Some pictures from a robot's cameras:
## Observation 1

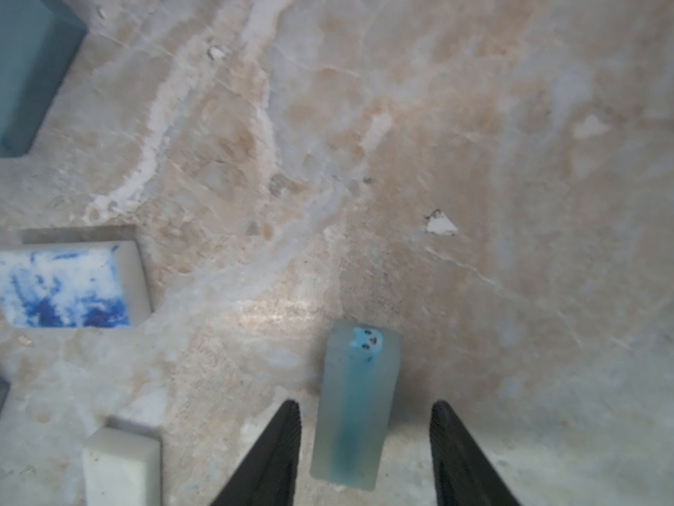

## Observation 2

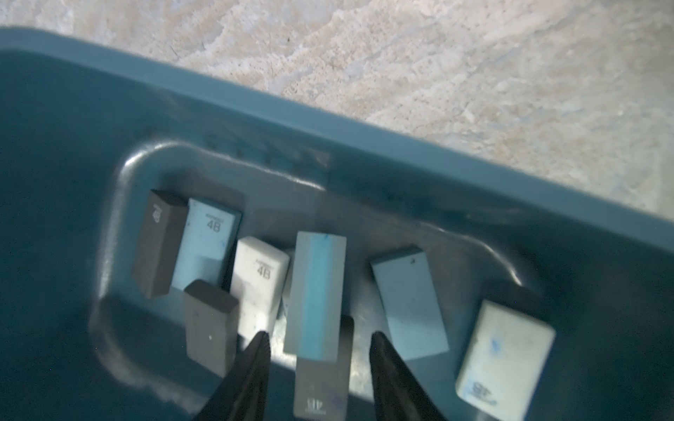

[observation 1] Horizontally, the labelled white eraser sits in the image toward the left.
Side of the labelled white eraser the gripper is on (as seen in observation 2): left
